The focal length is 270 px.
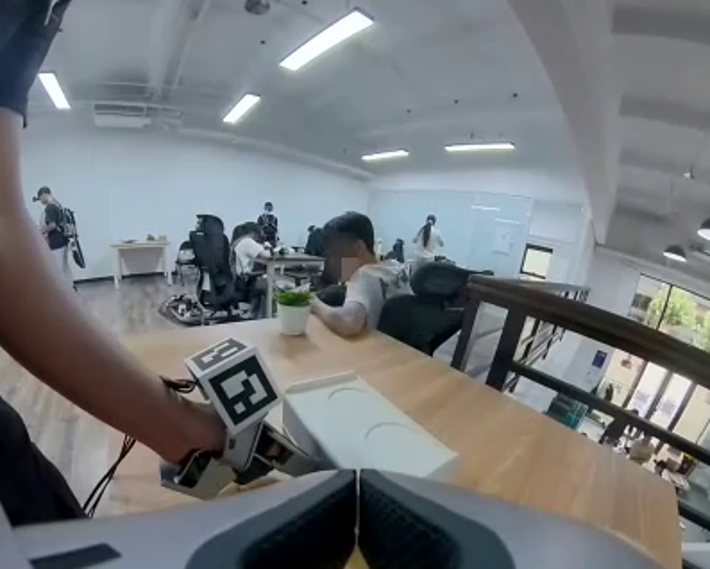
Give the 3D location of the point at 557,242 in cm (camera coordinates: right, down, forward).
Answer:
(362.0, -88.4, 429.3)

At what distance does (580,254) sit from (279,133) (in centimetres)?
613.0

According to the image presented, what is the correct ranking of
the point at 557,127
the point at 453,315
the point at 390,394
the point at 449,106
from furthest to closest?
the point at 449,106, the point at 557,127, the point at 453,315, the point at 390,394

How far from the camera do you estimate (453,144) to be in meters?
4.555

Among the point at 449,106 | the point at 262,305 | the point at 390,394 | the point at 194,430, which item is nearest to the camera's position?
the point at 194,430

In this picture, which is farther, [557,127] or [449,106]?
[449,106]

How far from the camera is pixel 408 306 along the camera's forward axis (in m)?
1.032

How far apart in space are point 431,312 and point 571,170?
16.930 ft

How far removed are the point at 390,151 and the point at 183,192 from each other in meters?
4.368

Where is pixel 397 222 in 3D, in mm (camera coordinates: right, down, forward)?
(988, -1446, 6306)

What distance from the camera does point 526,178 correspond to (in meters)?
4.622

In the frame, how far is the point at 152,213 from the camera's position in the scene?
168.31 inches

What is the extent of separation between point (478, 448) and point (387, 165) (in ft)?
23.066

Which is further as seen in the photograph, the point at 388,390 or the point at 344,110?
the point at 344,110

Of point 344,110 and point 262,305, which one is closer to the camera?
point 262,305

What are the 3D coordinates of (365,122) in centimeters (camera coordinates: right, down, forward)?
(21.9, -346.1, 552.7)

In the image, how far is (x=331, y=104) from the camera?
16.155ft

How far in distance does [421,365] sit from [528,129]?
17.643 ft

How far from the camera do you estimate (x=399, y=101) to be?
457.8 centimetres

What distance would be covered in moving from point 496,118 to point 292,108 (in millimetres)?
3847

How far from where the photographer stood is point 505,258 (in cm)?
484.8

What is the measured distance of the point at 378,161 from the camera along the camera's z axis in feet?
22.252

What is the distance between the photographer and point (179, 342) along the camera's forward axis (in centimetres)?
67.4
